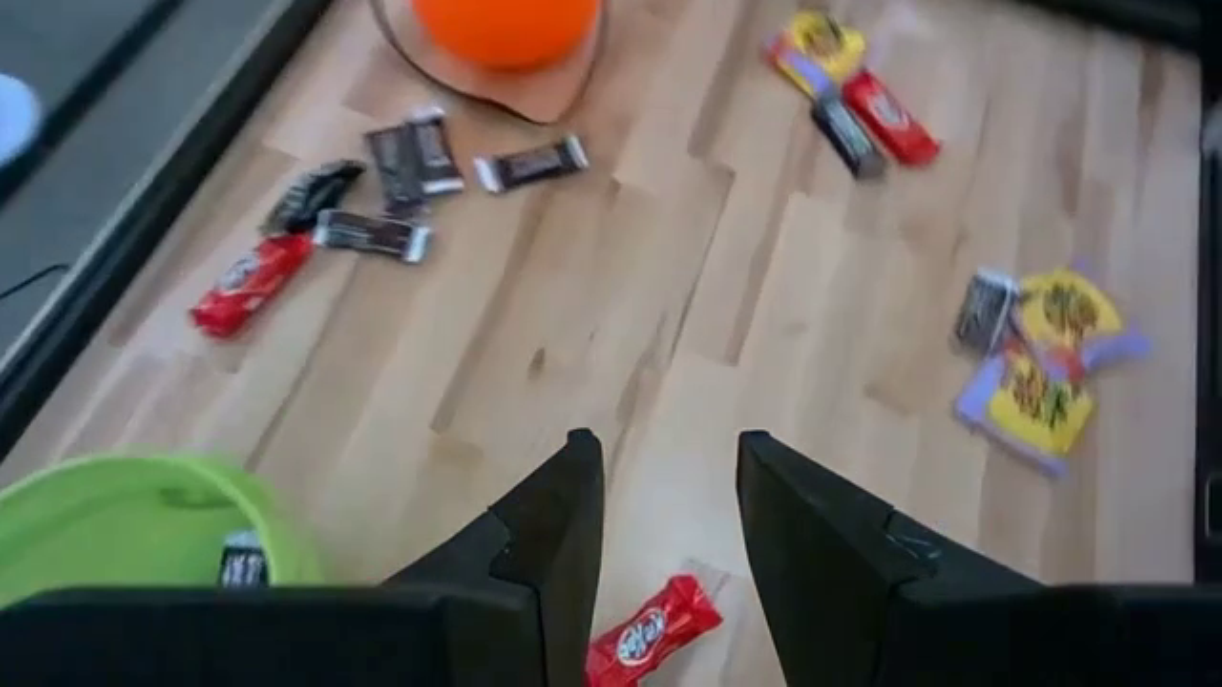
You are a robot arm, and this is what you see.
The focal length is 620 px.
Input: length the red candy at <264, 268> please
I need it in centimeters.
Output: It measures roughly 8.6cm.
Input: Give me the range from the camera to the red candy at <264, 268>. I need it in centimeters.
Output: I'd estimate 41.1cm.
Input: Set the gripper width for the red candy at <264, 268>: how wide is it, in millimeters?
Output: 31mm wide.
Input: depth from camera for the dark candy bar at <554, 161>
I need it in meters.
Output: About 0.465m.
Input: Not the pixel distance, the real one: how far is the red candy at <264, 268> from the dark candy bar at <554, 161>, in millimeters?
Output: Roughly 215mm.
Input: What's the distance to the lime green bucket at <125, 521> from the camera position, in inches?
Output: The lime green bucket at <125, 521> sits about 12.3in away.
